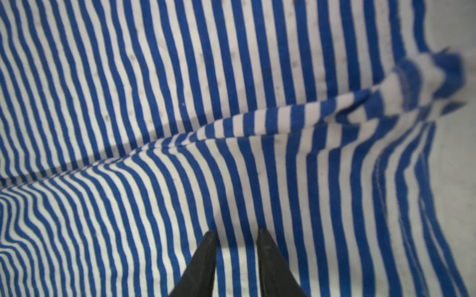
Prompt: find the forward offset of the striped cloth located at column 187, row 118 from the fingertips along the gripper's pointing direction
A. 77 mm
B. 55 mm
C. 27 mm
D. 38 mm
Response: C

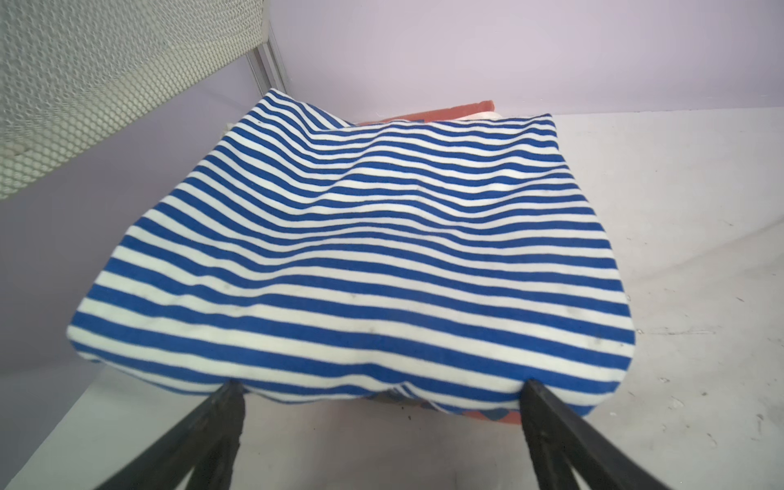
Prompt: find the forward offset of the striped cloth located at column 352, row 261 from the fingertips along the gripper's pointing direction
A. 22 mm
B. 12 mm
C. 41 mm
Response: C

